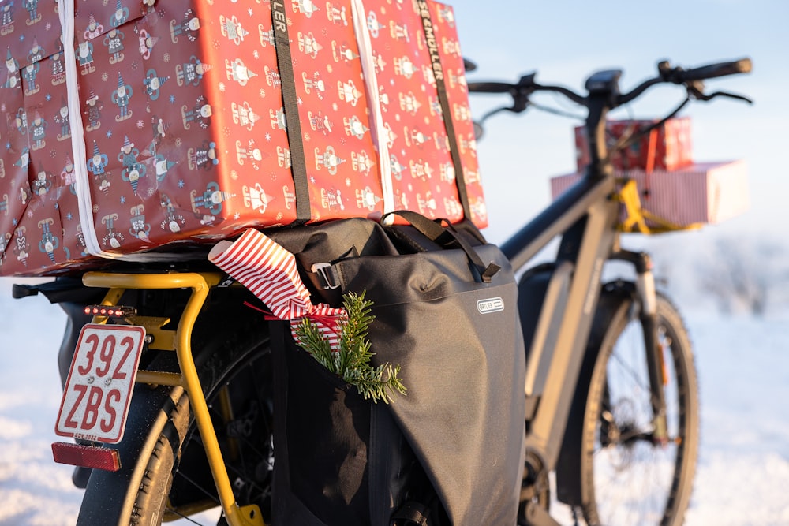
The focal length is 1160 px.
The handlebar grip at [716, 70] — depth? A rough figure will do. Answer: 1.9 meters
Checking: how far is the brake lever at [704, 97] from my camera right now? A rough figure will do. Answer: 2.0 meters
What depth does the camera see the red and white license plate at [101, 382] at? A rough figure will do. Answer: 1.4 meters
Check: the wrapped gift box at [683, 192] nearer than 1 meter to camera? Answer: No
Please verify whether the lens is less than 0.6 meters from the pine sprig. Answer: No
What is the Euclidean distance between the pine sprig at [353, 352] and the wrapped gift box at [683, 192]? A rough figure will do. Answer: 0.9 meters
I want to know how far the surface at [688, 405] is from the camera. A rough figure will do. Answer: 2.2 meters
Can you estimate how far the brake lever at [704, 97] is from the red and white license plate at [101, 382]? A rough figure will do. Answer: 1.1 meters
